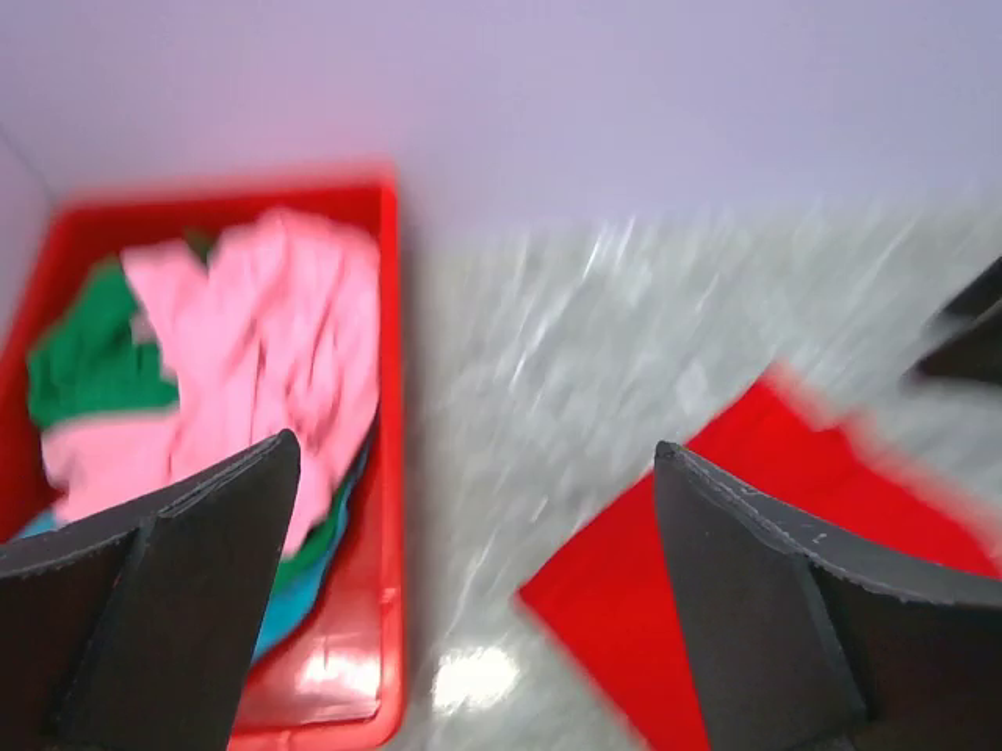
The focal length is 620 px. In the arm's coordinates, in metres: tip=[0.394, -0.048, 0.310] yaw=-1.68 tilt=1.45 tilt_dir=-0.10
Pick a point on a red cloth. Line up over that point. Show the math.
Red cloth: at (603, 598)
Going straight down, the gripper lands at: (502, 654)
Gap right in the picture ~ 0.068 m
Gap up in the picture ~ 0.034 m
Picture right, in the arm's axes = (cos(yaw), sin(yaw)) = (cos(-1.68), sin(-1.68)) = (-0.109, -0.994)
Picture up, in the arm's axes = (-sin(yaw), cos(yaw)) = (0.994, -0.109)
Move = gap right * picture right + gap up * picture up = 0.068 * (-0.109, -0.994) + 0.034 * (0.994, -0.109) = (0.026, -0.071) m
New position = tip + move = (0.394, -0.048) + (0.026, -0.071) = (0.420, -0.119) m
Length of the move = sqrt(0.026**2 + (-0.071)**2) = 0.076 m
Lined up before the move (within 0.02 m)? 0.076 >= 0.02, so no
